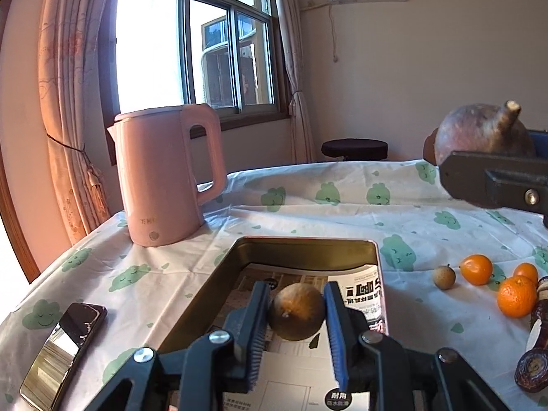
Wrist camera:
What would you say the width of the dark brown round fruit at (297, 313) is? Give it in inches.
0.9 in
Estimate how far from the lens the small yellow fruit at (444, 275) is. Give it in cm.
22.5 cm
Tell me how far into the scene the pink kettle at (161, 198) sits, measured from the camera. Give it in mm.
348 mm
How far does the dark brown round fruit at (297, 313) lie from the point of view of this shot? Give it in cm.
10.1 cm
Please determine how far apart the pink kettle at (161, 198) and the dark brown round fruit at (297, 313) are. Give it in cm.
33.0 cm
